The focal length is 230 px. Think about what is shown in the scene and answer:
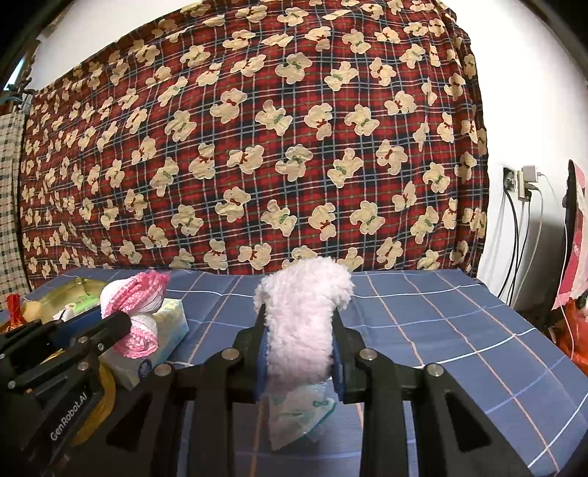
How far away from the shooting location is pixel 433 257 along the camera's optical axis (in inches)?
18.92

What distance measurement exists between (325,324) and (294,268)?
0.037 metres

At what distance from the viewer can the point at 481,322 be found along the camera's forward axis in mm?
257

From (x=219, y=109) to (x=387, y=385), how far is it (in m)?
0.484

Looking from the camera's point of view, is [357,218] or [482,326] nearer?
[482,326]

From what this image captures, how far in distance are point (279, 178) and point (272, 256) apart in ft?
0.545

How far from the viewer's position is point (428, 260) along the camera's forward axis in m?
0.483

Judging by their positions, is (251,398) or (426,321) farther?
(426,321)

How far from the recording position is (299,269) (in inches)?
4.56

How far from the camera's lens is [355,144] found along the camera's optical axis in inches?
16.30

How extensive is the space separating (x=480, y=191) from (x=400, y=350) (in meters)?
0.441

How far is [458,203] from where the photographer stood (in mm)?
440

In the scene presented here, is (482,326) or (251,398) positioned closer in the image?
(251,398)

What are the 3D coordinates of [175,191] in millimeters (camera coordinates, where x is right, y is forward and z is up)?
(-258, 417, 130)

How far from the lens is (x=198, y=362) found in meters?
0.218

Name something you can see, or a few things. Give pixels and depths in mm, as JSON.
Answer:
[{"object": "red bear-print blanket", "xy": [257, 147], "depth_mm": 403}]

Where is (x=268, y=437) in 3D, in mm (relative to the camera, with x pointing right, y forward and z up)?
(-23, 138, -151)

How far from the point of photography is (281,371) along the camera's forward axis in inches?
3.34
